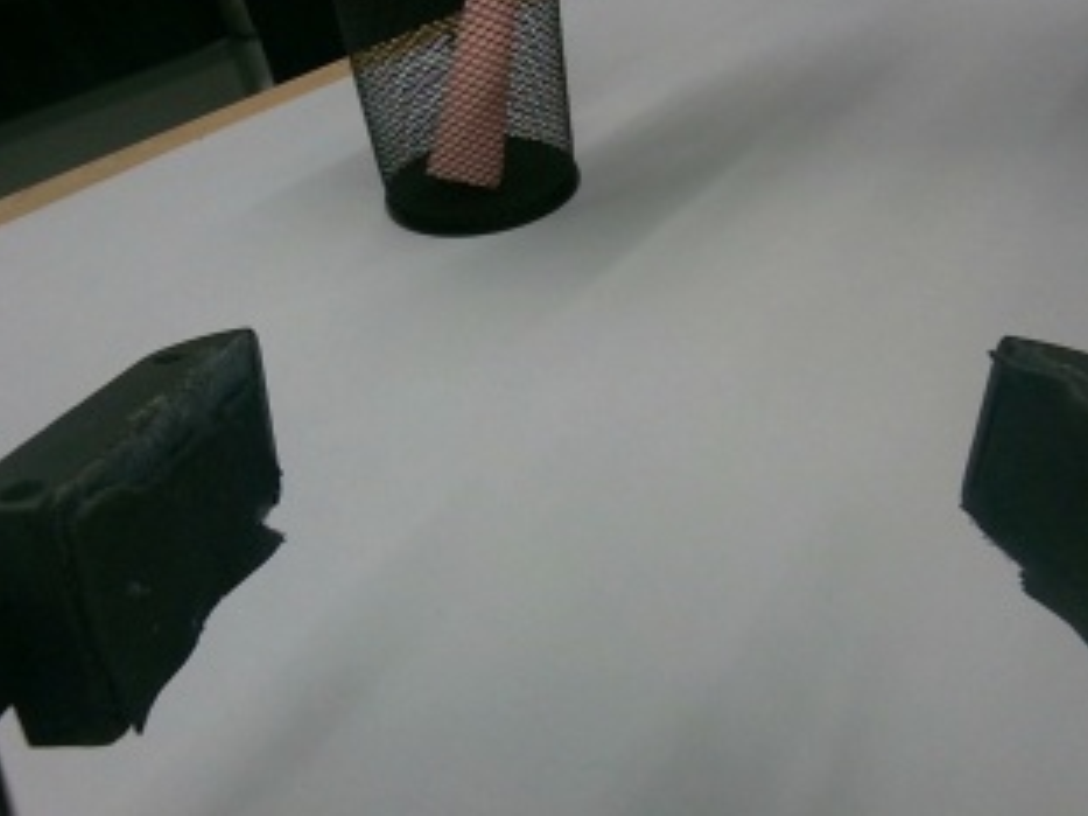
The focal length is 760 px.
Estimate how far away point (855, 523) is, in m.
0.17
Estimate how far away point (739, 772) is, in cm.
13.5
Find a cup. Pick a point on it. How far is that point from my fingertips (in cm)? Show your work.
Where the fingertips would meet: pixel (634, 409), depth: about 11.2 cm
Cup: pixel (474, 117), depth: about 27.8 cm
Ahead = object depth - fingertip depth = 27.8 - 11.2 = 16.6 cm
Right of the fingertips: about -4.4 cm
Down from the fingertips: about -10.4 cm
Straight-line distance = sqrt(ahead^2 + right^2 + down^2) = sqrt(16.6^2 + (-4.4)^2 + (-10.4)^2) = 20.1 cm
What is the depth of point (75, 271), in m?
0.31
